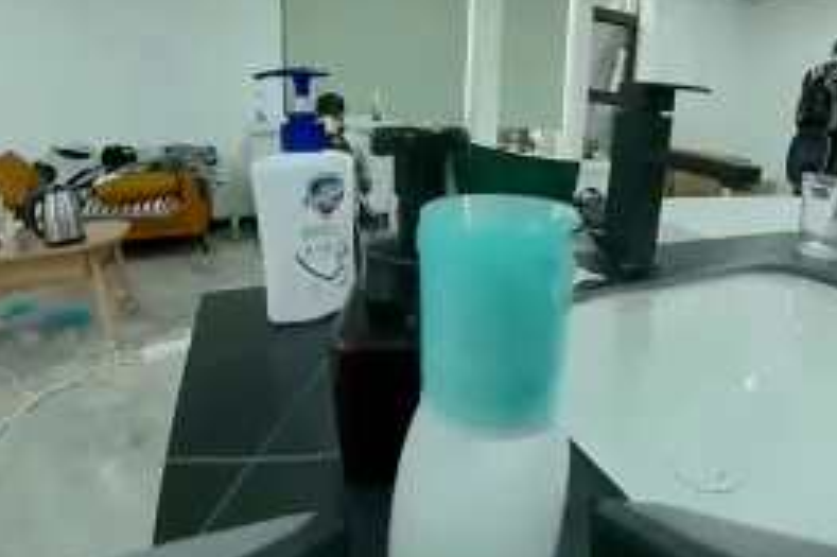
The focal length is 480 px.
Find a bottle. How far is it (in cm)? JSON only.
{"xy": [300, 186], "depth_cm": 30.0}
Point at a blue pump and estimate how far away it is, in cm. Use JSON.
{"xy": [300, 122], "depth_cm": 30.5}
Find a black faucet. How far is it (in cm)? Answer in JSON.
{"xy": [641, 144], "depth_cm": 43.2}
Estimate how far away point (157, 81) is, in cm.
303.5
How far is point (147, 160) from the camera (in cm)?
284.5
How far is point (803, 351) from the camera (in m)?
0.338
